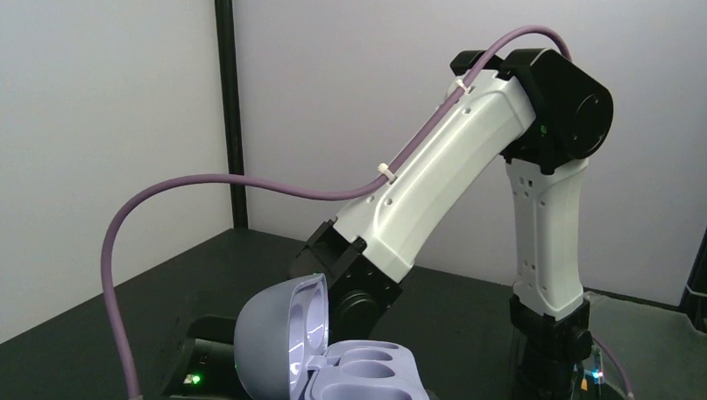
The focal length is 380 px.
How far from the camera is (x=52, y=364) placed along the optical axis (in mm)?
548

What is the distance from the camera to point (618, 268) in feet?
2.35

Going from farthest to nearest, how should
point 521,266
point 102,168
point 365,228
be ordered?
point 102,168 → point 521,266 → point 365,228

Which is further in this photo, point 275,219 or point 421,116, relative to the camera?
point 275,219

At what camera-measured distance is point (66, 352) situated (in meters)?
0.57

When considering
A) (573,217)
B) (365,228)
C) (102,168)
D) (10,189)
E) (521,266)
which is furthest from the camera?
(102,168)

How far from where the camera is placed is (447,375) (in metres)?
0.53

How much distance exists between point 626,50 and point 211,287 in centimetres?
85.5

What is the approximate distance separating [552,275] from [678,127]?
446mm

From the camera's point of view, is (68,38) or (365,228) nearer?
(365,228)

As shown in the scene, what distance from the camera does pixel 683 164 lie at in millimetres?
628

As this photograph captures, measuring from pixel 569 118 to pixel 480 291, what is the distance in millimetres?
511

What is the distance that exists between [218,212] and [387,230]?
2.706 ft

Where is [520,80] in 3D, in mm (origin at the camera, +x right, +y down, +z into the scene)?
(127, -91, 285)

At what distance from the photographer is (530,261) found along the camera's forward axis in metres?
0.41

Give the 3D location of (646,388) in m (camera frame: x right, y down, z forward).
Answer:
(0.406, 0.262, 0.511)

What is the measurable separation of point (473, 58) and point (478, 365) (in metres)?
0.44

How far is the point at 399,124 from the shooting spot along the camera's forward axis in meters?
0.82

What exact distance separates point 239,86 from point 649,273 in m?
0.98

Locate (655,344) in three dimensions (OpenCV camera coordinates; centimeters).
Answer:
(49.0, 23.4, 59.6)

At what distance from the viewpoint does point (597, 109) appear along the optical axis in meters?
0.31

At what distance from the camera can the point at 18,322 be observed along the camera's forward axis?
2.045 ft

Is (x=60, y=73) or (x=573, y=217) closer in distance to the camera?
(x=573, y=217)
